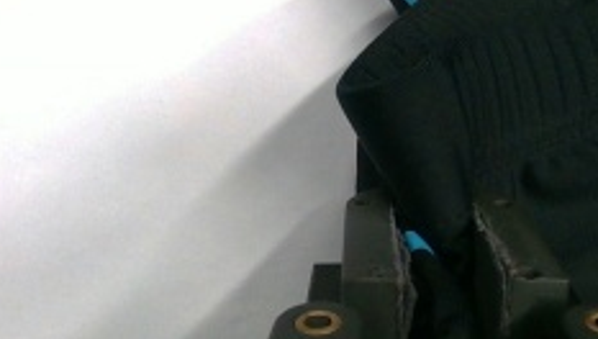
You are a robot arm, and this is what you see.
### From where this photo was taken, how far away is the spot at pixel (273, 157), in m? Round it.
0.13

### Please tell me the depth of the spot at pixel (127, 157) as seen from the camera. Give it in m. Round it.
0.13

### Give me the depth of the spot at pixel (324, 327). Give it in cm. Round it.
7

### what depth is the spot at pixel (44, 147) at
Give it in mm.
129

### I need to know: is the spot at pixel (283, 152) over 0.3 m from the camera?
No

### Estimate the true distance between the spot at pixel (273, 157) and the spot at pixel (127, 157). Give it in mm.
31

